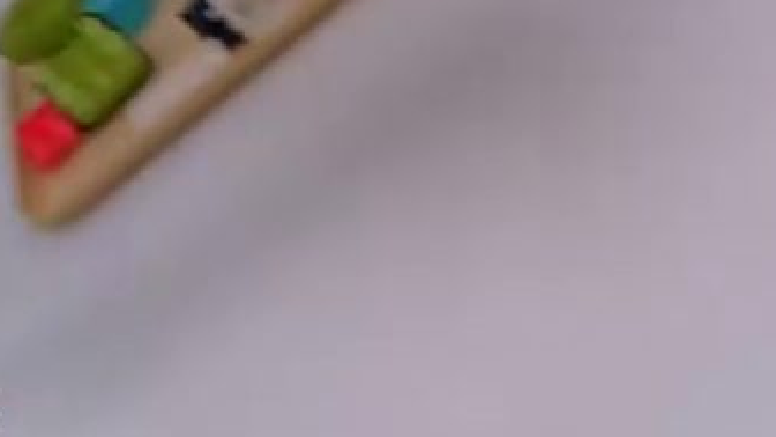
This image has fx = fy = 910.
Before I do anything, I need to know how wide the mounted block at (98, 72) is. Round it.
6 centimeters

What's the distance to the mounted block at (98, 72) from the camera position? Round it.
55 centimeters

